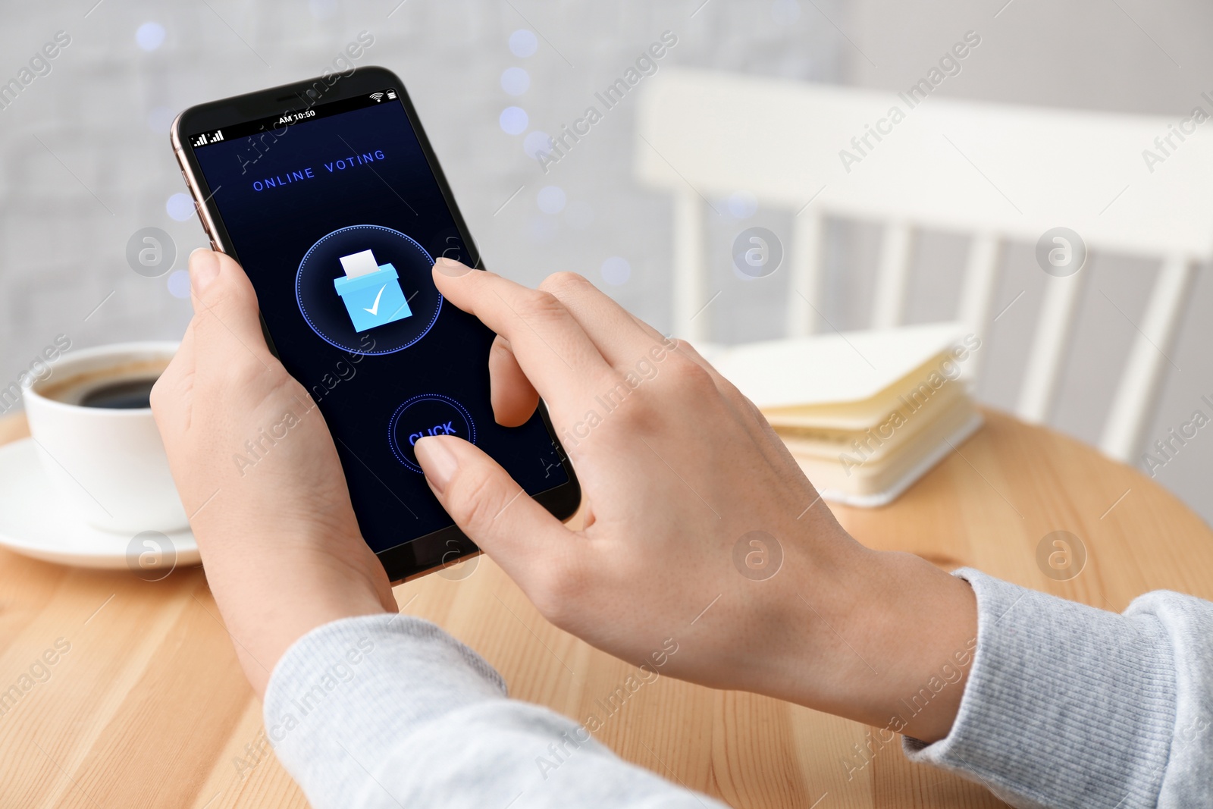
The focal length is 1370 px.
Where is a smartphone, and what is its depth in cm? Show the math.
Location: (361, 296)
Edges: (270, 89), (477, 551)
Size in the image = sqrt((477 - 270)^2 + (551 - 89)^2) = 506 px
Physical size ≈ 16.5 cm
Distance from the camera = focal length * physical size / size in the image = 1370 * 16.5 / 506 = 44.7 cm
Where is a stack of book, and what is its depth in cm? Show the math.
Location: (863, 402)
Edges: (713, 362), (979, 415)
Size in the image = sqrt((979 - 713)^2 + (415 - 362)^2) = 271 px
Physical size ≈ 11.1 cm
Distance from the camera = focal length * physical size / size in the image = 1370 * 11.1 / 271 = 56.1 cm
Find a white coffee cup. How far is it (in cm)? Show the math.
Location: (106, 442)
Edges: (74, 352), (135, 531)
Size in the image = sqrt((135 - 74)^2 + (531 - 352)^2) = 189 px
Physical size ≈ 6.5 cm
Distance from the camera = focal length * physical size / size in the image = 1370 * 6.5 / 189 = 47.1 cm
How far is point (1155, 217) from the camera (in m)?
0.66
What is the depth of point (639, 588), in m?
0.37
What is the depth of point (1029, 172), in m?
0.69
